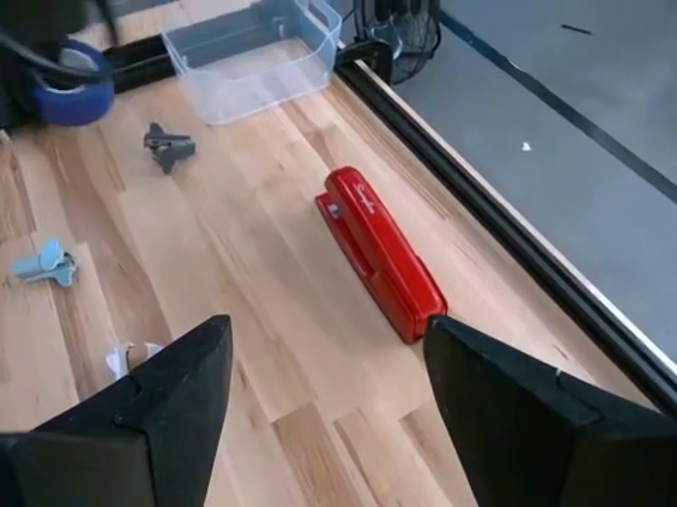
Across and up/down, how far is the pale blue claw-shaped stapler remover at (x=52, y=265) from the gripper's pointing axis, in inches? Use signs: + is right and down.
(-9.1, 4.0)
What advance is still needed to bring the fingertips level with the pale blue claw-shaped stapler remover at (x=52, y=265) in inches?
11.5
